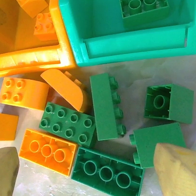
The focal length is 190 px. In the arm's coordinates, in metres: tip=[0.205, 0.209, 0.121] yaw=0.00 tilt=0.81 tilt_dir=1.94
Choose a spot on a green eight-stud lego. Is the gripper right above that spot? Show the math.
Green eight-stud lego: at (68, 121)
Where the gripper would land: (124, 146)
Gap right in the picture ≈ -0.053 m
Gap up in the picture ≈ 0.026 m
Picture right, in the arm's axes = (cos(yaw), sin(yaw)) = (cos(0.00), sin(0.00)) = (1.000, 0.000)
Picture up, in the arm's axes = (-sin(yaw), cos(yaw)) = (0.000, 1.000)
Move = gap right · picture right + gap up · picture up = -0.053 · (1.000, 0.000) + 0.026 · (0.000, 1.000) = (-0.053, 0.026) m
Target = tip + move = (0.205, 0.209) + (-0.053, 0.026) = (0.152, 0.235) m
Length of the move = √((-0.053)² + 0.026²) = 0.059 m
Lined up (within 0.02 m)? 0.059 ≥ 0.02, so no
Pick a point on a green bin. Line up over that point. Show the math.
Green bin: at (95, 9)
Where the gripper would land: (124, 146)
Gap right in the picture ≈ -0.021 m
Gap up in the picture ≈ 0.170 m
Picture right, in the arm's axes = (cos(yaw), sin(yaw)) = (cos(0.00), sin(0.00)) = (1.000, 0.000)
Picture up, in the arm's axes = (-sin(yaw), cos(yaw)) = (0.000, 1.000)
Move = gap right · picture right + gap up · picture up = -0.021 · (1.000, 0.000) + 0.170 · (0.000, 1.000) = (-0.021, 0.170) m
Target = tip + move = (0.205, 0.209) + (-0.021, 0.170) = (0.184, 0.379) m
Length of the move = √((-0.021)² + 0.170²) = 0.171 m
Lined up already (within 0.02 m)? 0.171 ≥ 0.02, so no
